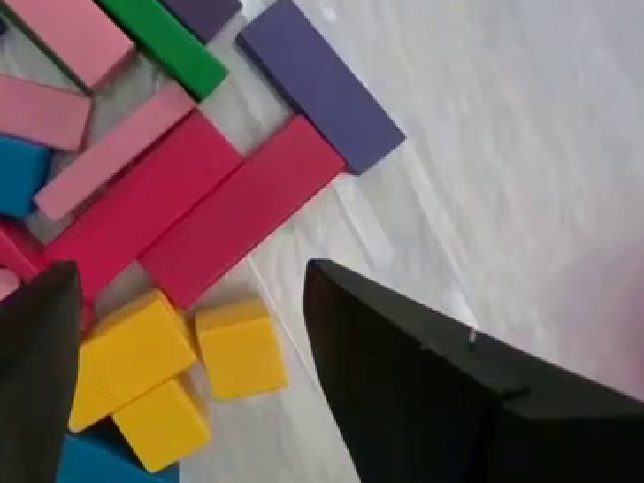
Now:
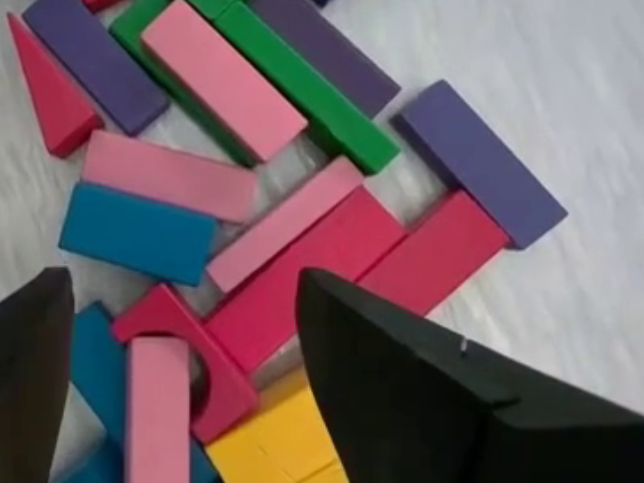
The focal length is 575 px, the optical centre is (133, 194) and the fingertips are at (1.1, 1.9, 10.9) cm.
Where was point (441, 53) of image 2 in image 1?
out of view
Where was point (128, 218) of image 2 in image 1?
out of view
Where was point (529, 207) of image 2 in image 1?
[368, 131]
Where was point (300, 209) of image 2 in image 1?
[131, 136]
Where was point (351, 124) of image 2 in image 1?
[179, 48]
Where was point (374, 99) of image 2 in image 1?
[209, 20]
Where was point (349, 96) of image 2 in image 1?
[179, 17]
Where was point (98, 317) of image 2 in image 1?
out of view
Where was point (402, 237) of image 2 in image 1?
[239, 164]
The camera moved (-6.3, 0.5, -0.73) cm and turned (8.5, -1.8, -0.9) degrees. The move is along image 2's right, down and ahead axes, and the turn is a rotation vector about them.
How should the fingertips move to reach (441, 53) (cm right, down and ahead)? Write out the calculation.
In image 1: out of view, so can't triangulate
Estimated depth: about 25.8 cm
Right of the camera: about 14.0 cm
Down from the camera: about -6.4 cm
From the fingertips = (right, down, depth) - fingertips = (14.0, -6.4, 25.8) - (1.1, 1.9, 10.9) = (12.9, -8.3, 14.9) cm
Between the fingers? no
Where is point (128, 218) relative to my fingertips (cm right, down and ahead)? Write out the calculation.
In image 1: out of view, so can't triangulate
Estimated depth: about 23.8 cm
Right of the camera = (x - centre x) * depth / focal length = (128 - 133) * 23.8 / 575 = -0.2 cm
Down from the camera = (y - centre y) * depth / focal length = (218 - 194) * 23.8 / 575 = 1.0 cm
From the fingertips = (right, down, depth) - fingertips = (-0.2, 1.0, 23.8) - (1.1, 1.9, 10.9) = (-1.3, -0.9, 12.9) cm
Between the fingers? no
